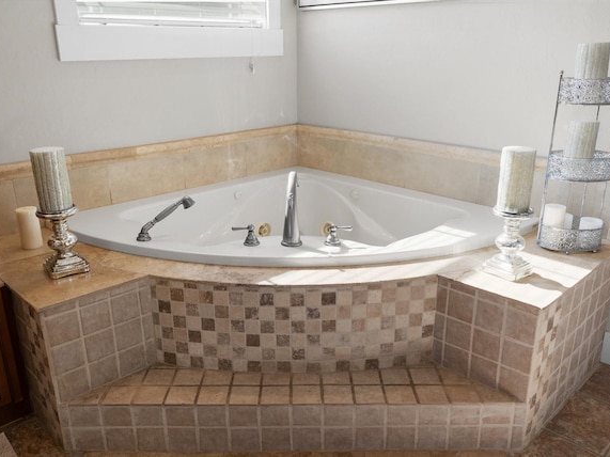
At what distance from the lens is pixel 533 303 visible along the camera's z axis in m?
1.63

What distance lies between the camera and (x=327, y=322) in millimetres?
1784

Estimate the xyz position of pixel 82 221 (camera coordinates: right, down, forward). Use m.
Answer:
(-0.92, -0.03, 2.28)

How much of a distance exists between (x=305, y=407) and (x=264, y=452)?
0.21m

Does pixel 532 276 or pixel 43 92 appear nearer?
pixel 532 276

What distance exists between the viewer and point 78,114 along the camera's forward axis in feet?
7.83

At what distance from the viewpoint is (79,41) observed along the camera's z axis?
2300mm

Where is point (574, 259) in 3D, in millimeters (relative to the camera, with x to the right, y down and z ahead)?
(948, 111, 1951)

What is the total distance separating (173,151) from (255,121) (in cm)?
54

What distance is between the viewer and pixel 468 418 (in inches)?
67.5

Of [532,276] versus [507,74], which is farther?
[507,74]

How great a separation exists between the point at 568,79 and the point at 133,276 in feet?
5.37

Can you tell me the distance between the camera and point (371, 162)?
290cm

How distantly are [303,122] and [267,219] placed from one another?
0.71m

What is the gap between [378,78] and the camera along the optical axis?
9.20 feet

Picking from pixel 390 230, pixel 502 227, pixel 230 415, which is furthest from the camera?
pixel 390 230

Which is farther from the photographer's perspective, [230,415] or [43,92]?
[43,92]

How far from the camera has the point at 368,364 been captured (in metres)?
1.86

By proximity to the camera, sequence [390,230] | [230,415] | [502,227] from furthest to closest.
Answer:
[390,230] → [502,227] → [230,415]

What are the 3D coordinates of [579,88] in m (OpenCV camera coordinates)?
(0.95, -0.48, 1.91)

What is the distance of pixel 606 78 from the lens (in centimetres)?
188

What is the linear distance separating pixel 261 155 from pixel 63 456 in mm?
1845

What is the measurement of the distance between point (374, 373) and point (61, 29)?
5.98 ft
